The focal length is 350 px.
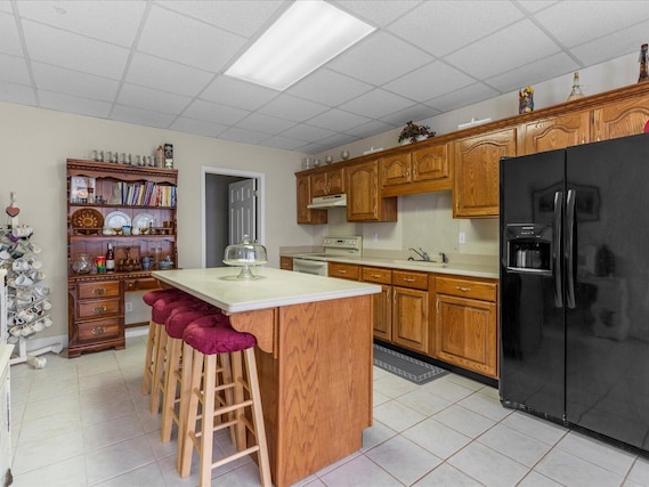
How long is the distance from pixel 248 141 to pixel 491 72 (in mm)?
3157

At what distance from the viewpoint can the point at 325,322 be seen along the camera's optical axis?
1823 mm

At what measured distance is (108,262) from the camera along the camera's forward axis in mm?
3773

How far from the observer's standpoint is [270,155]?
5.20 metres

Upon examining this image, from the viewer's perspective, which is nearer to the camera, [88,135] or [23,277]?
[23,277]

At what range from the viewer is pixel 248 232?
17.7 feet

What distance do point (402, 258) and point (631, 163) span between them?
2.49 m

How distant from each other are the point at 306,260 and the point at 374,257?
902mm

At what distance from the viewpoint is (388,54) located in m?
2.51

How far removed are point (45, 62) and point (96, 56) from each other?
0.44 meters

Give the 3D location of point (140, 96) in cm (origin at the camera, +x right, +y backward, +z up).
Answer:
(-170, -326, 136)

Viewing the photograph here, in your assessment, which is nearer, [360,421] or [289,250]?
[360,421]

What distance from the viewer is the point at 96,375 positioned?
297cm

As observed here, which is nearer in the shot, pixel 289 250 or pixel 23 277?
pixel 23 277

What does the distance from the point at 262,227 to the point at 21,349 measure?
2962 mm

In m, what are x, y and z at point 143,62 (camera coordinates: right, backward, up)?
(-1.35, -2.61, 1.35)

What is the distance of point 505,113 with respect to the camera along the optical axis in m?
3.20

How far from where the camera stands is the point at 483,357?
109 inches

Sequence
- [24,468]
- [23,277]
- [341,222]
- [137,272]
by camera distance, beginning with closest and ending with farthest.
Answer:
[24,468] → [23,277] → [137,272] → [341,222]

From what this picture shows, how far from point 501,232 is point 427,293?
95cm

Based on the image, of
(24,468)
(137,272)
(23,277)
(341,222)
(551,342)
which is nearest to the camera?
(24,468)

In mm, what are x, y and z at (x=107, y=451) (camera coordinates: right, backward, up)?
(-1197, -1944, -1147)

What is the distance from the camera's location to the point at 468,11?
80.2 inches
